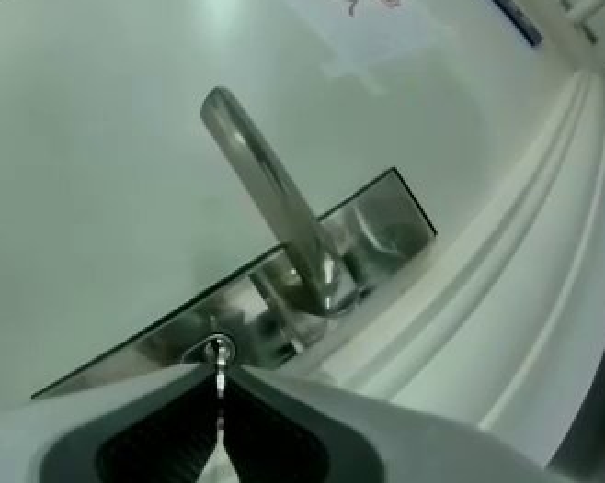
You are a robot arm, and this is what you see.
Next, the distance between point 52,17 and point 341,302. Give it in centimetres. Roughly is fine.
I get 37 centimeters.
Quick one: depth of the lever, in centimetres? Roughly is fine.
13 centimeters.
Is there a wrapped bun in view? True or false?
False.
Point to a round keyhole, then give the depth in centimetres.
217,351, 16 centimeters
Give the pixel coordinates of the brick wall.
I can't answer that: there isn't a brick wall in the photo.
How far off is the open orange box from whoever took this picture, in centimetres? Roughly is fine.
I don't see the open orange box anywhere in the frame.
